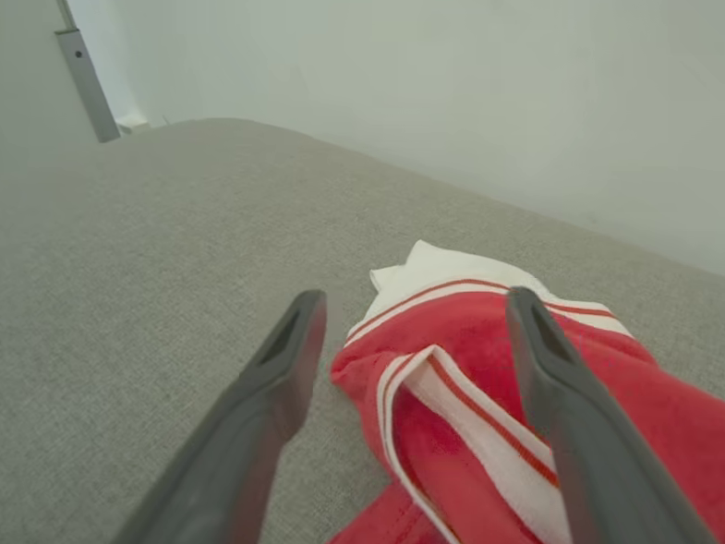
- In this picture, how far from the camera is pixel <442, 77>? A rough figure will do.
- 0.52m
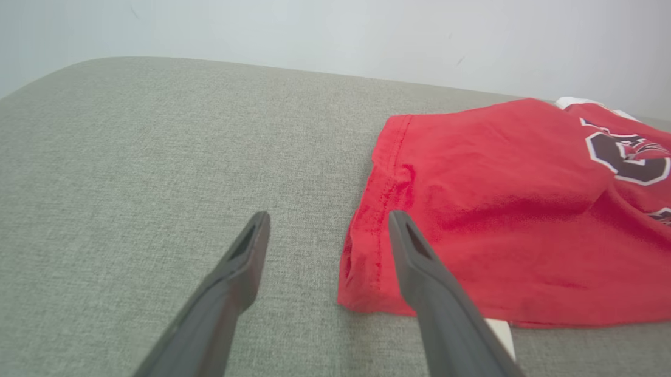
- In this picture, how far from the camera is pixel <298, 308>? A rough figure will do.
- 0.14m
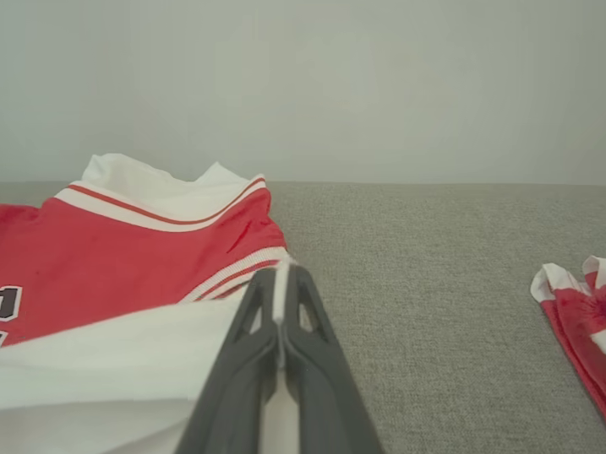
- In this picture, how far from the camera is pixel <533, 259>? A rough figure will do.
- 0.25m
